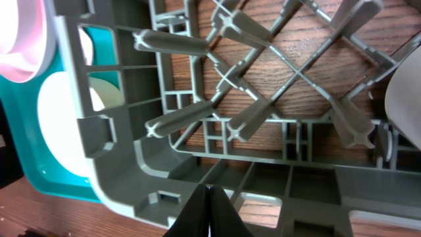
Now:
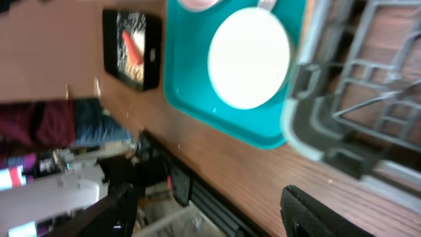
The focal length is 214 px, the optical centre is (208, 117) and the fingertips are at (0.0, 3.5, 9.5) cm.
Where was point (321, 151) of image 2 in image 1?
[131, 205]
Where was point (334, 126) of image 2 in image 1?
[172, 160]
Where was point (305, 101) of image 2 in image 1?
[110, 153]
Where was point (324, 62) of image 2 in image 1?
[120, 105]
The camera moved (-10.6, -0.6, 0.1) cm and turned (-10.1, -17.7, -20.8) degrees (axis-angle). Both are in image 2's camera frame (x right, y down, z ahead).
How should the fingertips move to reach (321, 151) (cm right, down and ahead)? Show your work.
Match in image 1: (131, 205)
Lens distortion: small
Corrected for the turn = (131, 205) rotated by (10.1, 17.7, 20.8) degrees = (184, 142)
Disparity in x = 184 − 321 = -137 px
Pixels from centre = 184 − 208 = -24 px
Depth = (focal length × move right − pixels from centre × move ahead) ÷ disparity = (214 × (-10.6) − (-24) × 0.1) ÷ (-137) = (-2268.4 − (-2.4)) ÷ (-137) = -2266 ÷ (-137) = 16.5 cm
Right of the camera = (x − centre x) × depth ÷ focal length = (321 − 208) × 16.5 ÷ 214 = 8.7 cm
Down from the camera = (y − centre y) × depth ÷ focal length = (151 − 117) × 16.5 ÷ 214 = 2.6 cm
Offset = (right, down, depth) − fingertips = (8.7, 2.6, 16.5) − (0.0, 3.5, 9.5) = (8.7, -0.9, 7.0) cm
If I closed now, would that point be between the fingertips? no
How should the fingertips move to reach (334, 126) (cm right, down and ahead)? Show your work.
Match in image 1: (172, 160)
Lens distortion: small
Corrected for the turn = (172, 160) rotated by (10.1, 17.7, 20.8) degrees = (232, 119)
Disparity in x = 232 − 334 = -102 px
Pixels from centre = 232 − 208 = 24 px
Depth = (focal length × move right − pixels from centre × move ahead) ÷ disparity = (214 × (-10.6) − 24 × 0.1) ÷ (-102) = (-2268.4 − 2.4) ÷ (-102) = -2270.8 ÷ (-102) = 22.3 cm
Right of the camera = (x − centre x) × depth ÷ focal length = (334 − 208) × 22.3 ÷ 214 = 13.1 cm
Down from the camera = (y − centre y) × depth ÷ focal length = (126 − 117) × 22.3 ÷ 214 = 0.9 cm
Offset = (right, down, depth) − fingertips = (13.1, 0.9, 22.3) − (0.0, 3.5, 9.5) = (13.1, -2.6, 12.8) cm
If I closed now, would that point be between the fingertips? no
